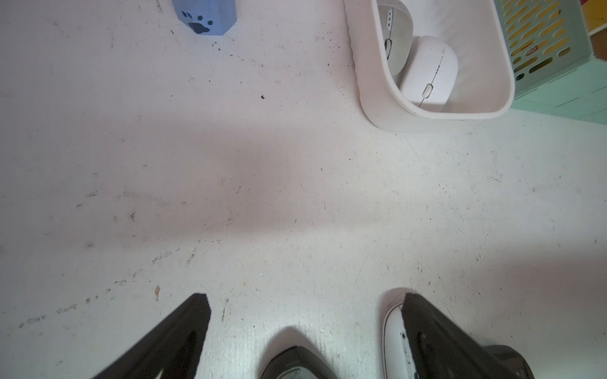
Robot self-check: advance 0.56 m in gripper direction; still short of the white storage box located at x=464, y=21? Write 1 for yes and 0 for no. 0
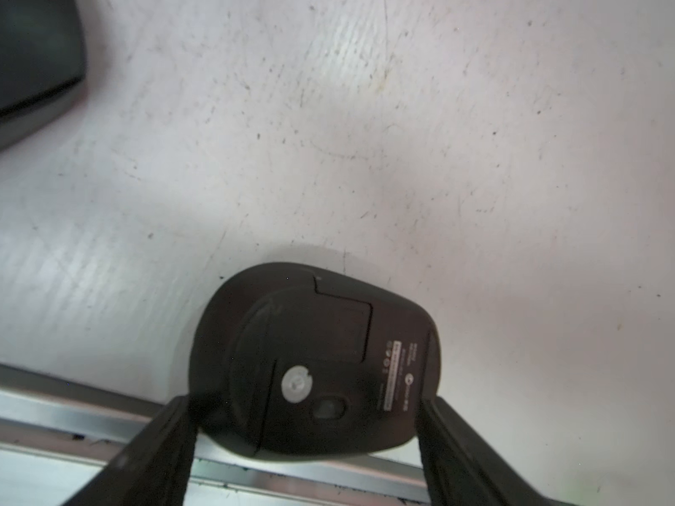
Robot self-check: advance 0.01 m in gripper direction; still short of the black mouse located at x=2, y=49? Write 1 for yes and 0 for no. 1
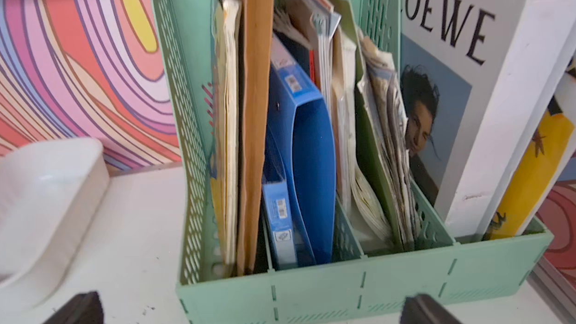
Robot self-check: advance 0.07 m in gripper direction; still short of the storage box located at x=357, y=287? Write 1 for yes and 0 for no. 1
